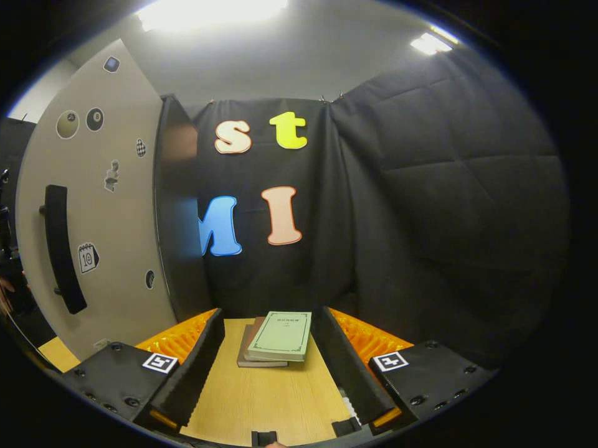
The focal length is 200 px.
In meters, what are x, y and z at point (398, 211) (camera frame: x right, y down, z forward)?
(0.395, -0.055, 0.709)

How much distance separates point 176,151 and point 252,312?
2.802 ft

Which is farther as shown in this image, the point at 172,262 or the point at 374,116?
the point at 374,116

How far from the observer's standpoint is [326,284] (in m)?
0.919

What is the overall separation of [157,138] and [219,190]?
20.40 inches

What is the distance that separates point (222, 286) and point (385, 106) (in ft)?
3.999

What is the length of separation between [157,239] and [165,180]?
0.521 ft

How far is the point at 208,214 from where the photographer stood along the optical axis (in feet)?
2.697

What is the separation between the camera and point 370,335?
0.096 meters

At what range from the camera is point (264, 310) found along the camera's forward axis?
0.880 meters

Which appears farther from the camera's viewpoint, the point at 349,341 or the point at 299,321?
the point at 299,321

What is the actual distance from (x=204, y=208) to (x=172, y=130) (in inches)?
19.43

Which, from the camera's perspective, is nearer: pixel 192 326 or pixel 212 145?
pixel 192 326

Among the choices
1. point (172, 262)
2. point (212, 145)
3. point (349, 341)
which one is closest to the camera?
point (349, 341)

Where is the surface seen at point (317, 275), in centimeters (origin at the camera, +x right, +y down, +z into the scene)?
(9.5, 28.7, 93.6)

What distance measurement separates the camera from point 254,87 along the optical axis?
0.960 metres

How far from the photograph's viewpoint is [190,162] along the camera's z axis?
56.0cm

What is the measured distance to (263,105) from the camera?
94.9 centimetres

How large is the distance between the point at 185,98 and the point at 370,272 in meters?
1.505

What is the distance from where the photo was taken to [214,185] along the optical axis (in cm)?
84.0

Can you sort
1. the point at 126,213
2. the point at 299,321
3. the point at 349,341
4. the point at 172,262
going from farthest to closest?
the point at 299,321
the point at 172,262
the point at 126,213
the point at 349,341

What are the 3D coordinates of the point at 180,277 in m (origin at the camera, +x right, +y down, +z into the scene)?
(-0.302, 0.157, 0.427)

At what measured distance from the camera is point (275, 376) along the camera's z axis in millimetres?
424
